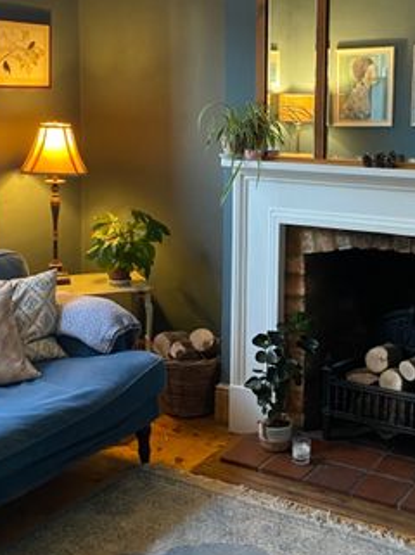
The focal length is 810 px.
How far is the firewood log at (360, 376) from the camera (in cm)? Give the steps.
Endpoints: (345, 375), (378, 379)
Real size ~ 14.8 cm
Size in the image = sqrt((378 - 345)**2 + (379 - 375)**2) = 33 px
Distance from the camera = focal length * real size / size in the image = 810 * 14.8 / 33 = 363.3 cm
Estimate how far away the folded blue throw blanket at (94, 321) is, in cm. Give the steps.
Endpoints: (57, 326), (140, 326)
Real size ~ 34.2 cm
Size in the image = 140 - 57 = 83 px
Distance from the camera = focal length * real size / size in the image = 810 * 34.2 / 83 = 333.8 cm
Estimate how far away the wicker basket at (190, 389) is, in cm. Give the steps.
Endpoints: (190, 360), (190, 420)
Real size ~ 28.9 cm
Size in the image = 420 - 360 = 60 px
Distance from the camera = focal length * real size / size in the image = 810 * 28.9 / 60 = 390.1 cm
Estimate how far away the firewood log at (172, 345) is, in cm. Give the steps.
Endpoints: (151, 345), (187, 345)
Real size ~ 18.5 cm
Size in the image = 187 - 151 = 36 px
Distance from the camera = focal length * real size / size in the image = 810 * 18.5 / 36 = 416.2 cm
